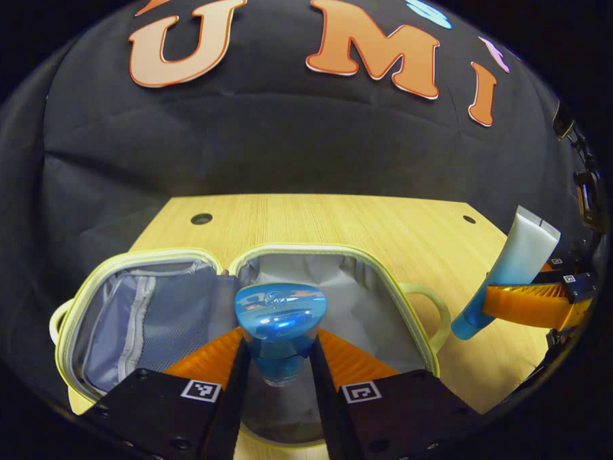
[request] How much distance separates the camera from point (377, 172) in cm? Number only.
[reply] 63.8
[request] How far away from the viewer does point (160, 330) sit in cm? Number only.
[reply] 20.3
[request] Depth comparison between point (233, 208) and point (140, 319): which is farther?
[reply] point (233, 208)
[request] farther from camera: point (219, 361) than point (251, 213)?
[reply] No
